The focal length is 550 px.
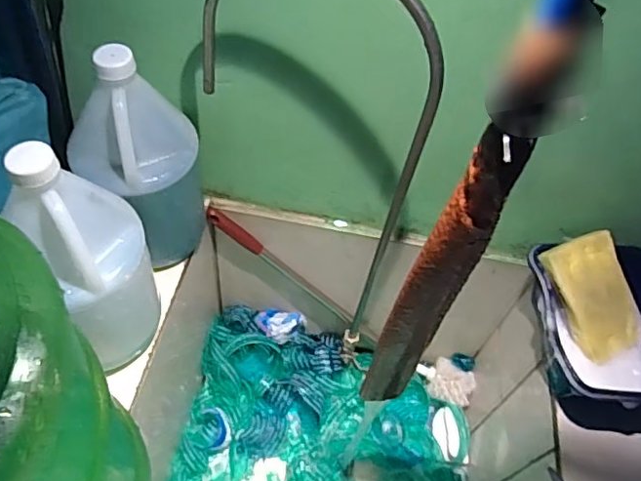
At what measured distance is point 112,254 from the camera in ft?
1.691

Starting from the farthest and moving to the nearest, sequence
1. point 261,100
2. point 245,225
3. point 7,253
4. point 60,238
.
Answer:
1. point 245,225
2. point 261,100
3. point 60,238
4. point 7,253

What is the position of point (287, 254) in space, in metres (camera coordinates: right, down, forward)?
(-0.056, 0.022, 0.891)

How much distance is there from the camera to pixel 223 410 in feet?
3.102

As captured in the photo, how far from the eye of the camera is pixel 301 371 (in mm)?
988

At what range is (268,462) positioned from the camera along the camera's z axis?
3.079 feet

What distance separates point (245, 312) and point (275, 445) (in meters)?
0.234

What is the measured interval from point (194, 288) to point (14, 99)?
506mm

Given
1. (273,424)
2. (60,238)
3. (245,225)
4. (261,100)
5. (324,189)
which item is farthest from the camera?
(273,424)

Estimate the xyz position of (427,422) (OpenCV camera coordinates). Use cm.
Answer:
(18.6, 32.1, 98.6)

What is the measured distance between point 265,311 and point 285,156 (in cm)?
36.0

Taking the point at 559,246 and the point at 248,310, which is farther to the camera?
the point at 248,310

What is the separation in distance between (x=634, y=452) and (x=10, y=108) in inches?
30.20

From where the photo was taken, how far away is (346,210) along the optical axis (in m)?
0.780

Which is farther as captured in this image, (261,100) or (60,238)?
(261,100)

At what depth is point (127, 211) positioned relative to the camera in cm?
55.0

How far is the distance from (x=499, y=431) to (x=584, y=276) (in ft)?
1.307

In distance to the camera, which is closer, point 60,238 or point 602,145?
point 60,238

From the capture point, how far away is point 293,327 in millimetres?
973

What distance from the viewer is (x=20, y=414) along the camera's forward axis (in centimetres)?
25.4

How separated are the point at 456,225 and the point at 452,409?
666 mm

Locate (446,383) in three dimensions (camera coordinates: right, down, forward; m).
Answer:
(0.221, 0.255, 0.997)

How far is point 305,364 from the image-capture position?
994 mm
